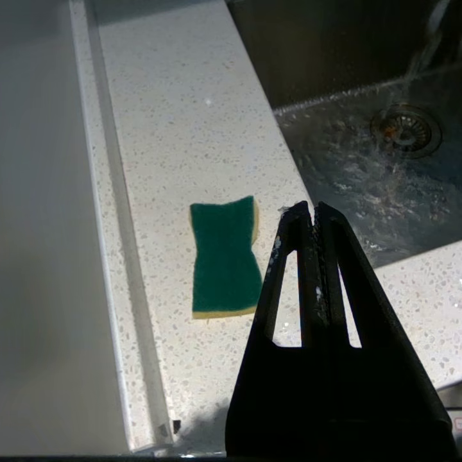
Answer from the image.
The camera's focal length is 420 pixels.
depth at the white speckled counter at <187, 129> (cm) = 41.0
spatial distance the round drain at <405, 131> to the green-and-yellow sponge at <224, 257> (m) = 0.492
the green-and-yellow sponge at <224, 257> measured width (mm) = 49
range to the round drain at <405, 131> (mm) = 702
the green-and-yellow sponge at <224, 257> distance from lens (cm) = 33.2
